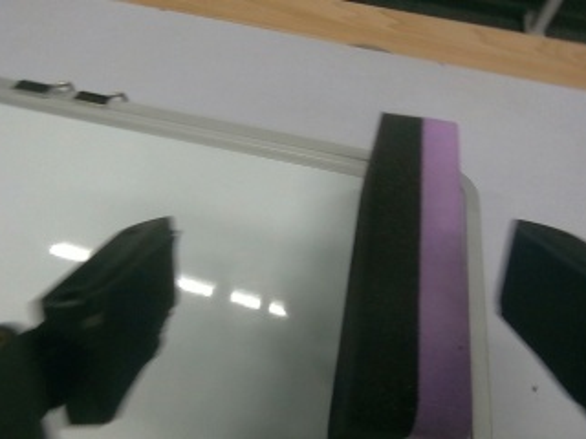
Query: Find the distance between the eraser near column 412, row 293 and the camera.
Result: 0.109 m
Query: Find the distance between the surface at column 21, row 357 and the camera.
Result: 0.056 m
Query: Find the distance between the surface at column 152, row 26 and the camera.
Result: 0.271 m
Query: Find the distance between the surface at column 101, row 306 and the camera.
Result: 0.062 m
